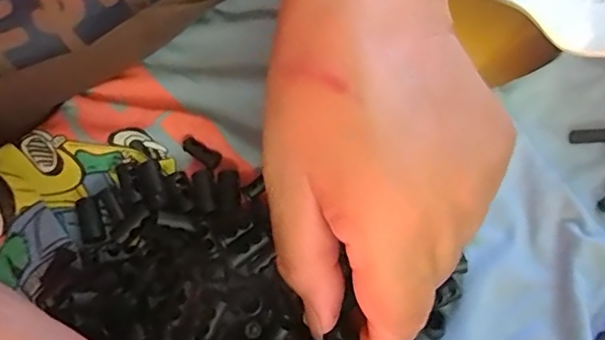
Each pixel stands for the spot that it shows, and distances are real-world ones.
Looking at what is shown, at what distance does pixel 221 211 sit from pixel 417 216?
98 millimetres

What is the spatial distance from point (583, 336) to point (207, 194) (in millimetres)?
157

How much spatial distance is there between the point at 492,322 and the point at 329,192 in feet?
0.33

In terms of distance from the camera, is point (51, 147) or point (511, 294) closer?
point (511, 294)

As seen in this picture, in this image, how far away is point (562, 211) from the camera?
8.53 inches

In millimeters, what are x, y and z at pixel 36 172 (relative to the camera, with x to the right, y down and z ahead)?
(-113, 2, 245)

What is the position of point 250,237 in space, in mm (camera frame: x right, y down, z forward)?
(-20, 27, 219)

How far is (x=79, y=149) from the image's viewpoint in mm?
244

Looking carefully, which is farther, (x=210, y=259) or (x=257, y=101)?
(x=257, y=101)

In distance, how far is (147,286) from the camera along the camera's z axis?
21.7cm

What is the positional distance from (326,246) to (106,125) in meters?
0.12

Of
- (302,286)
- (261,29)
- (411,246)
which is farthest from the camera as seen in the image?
(261,29)

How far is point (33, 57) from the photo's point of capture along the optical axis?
204 millimetres

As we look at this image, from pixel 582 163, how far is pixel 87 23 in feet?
0.67

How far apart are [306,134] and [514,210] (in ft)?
0.36

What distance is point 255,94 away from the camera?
248 millimetres

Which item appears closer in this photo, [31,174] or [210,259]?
[210,259]

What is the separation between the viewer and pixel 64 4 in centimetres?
19.4

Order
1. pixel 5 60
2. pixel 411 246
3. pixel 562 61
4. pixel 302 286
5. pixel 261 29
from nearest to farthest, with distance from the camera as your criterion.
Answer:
pixel 411 246, pixel 302 286, pixel 5 60, pixel 562 61, pixel 261 29

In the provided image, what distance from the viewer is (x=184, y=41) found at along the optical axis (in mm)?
258

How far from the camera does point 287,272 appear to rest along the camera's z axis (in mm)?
182

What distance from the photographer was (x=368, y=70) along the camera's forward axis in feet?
0.52

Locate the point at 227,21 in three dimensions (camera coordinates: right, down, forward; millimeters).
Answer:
(-34, -69, 258)
